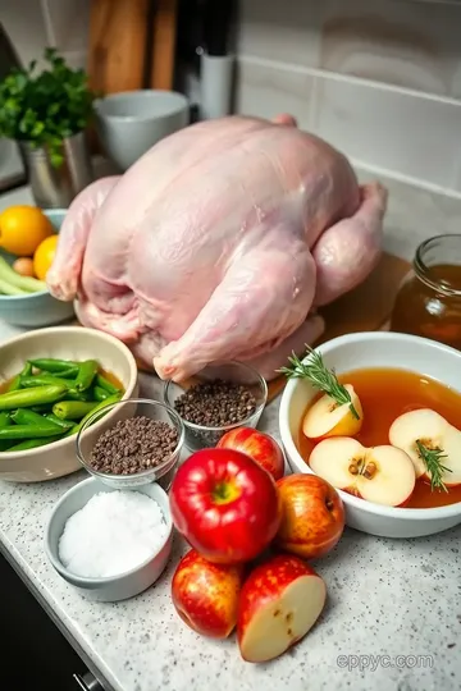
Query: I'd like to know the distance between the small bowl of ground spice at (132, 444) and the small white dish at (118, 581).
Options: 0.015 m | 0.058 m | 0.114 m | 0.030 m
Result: 0.114 m
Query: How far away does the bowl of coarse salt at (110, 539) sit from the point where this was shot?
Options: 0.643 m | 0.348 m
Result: 0.643 m
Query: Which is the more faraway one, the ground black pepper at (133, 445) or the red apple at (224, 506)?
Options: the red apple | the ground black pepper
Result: the ground black pepper
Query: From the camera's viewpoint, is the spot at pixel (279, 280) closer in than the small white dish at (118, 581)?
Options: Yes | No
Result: No
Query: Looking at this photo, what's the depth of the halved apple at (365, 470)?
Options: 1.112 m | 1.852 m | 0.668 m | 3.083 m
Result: 0.668 m
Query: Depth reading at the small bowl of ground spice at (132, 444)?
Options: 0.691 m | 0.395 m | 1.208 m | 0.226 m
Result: 0.691 m
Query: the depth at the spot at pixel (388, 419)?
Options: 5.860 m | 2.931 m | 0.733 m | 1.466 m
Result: 0.733 m
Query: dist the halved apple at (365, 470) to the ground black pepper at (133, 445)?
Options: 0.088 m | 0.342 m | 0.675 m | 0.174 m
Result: 0.174 m
